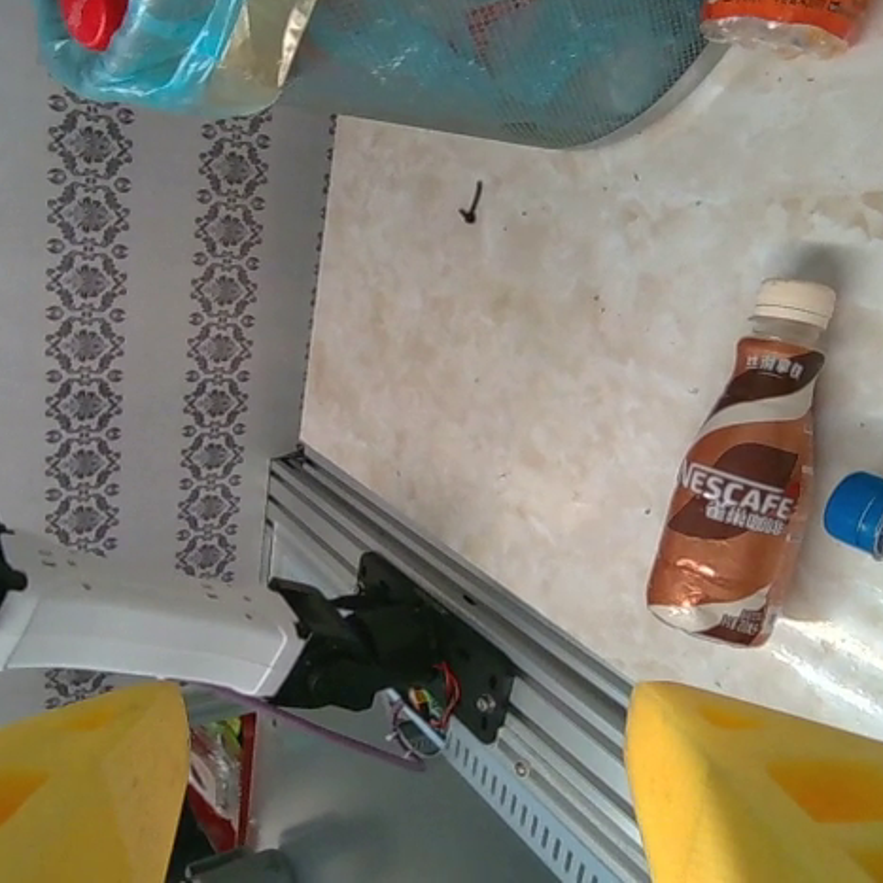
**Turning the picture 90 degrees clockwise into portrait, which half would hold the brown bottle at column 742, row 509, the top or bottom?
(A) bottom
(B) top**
A

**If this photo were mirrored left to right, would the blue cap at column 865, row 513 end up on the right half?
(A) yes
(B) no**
B

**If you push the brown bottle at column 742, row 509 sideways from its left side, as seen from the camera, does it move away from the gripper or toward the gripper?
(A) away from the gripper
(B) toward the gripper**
A

